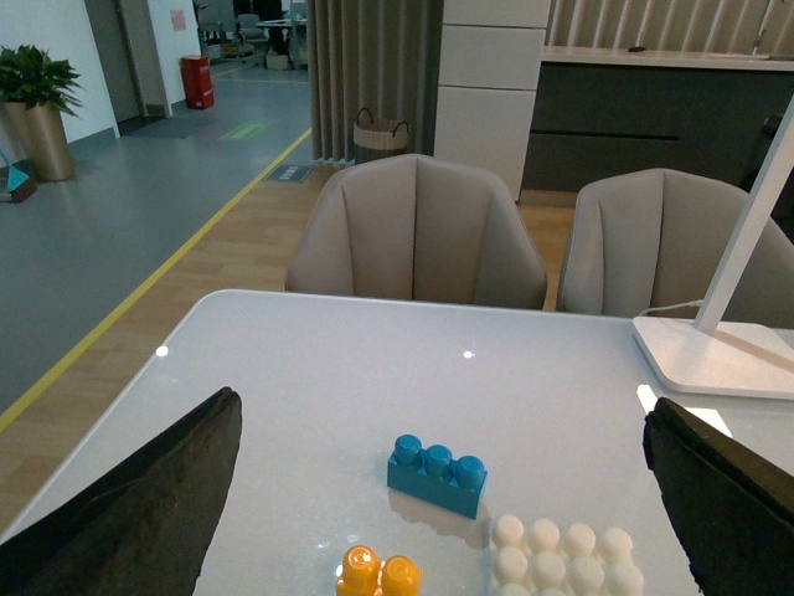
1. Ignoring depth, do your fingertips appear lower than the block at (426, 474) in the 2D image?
no
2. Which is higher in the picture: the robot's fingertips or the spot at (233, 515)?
the robot's fingertips
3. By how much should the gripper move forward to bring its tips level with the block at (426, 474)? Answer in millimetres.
252
